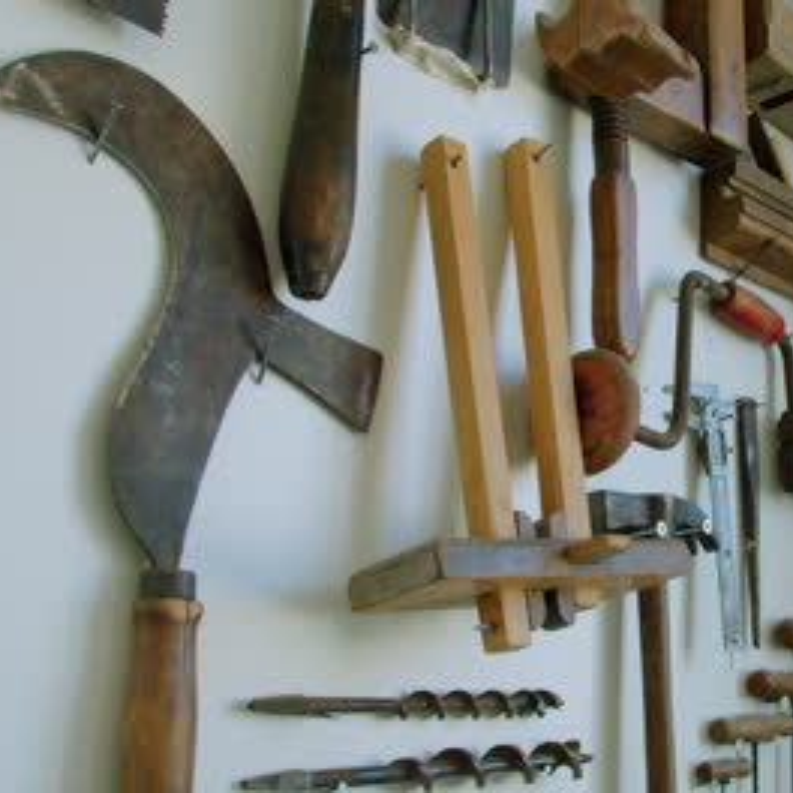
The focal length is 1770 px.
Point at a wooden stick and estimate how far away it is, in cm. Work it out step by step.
Position in the image: (470, 376)
Opposite edges: (440, 142), (506, 647)
Size in the image = √((506 - 440)² + (647 - 142)²) = 509 px
True size ≈ 25.3 cm
Distance = focal length · true size / size in the image = 1770 · 25.3 / 509 = 88.0 cm
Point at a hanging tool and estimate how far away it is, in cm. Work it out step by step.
Position in the image: (419, 704)
Opposite edges: (247, 707), (560, 704)
Size in the image = √((560 - 247)² + (707 - 704)²) = 313 px
True size ≈ 15.9 cm
Distance = focal length · true size / size in the image = 1770 · 15.9 / 313 = 89.9 cm
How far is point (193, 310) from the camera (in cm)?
82.0
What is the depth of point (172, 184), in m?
0.827
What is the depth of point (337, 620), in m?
0.854
